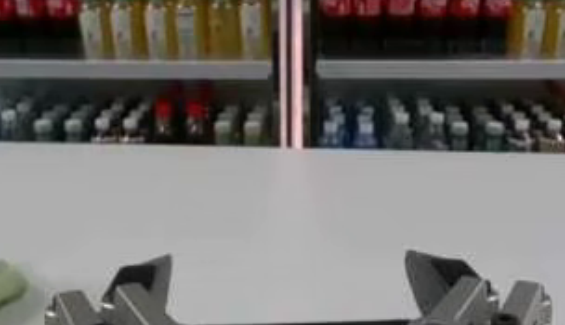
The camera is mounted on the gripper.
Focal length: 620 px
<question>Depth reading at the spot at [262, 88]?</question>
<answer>It's roughly 1.64 metres from the lens.</answer>
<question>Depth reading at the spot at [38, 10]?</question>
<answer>It's roughly 1.41 metres from the lens.</answer>
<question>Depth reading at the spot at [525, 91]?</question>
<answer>It's roughly 1.61 metres from the lens.</answer>
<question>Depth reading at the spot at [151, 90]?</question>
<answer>It's roughly 1.68 metres from the lens.</answer>
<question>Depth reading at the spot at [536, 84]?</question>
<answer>It's roughly 1.61 metres from the lens.</answer>
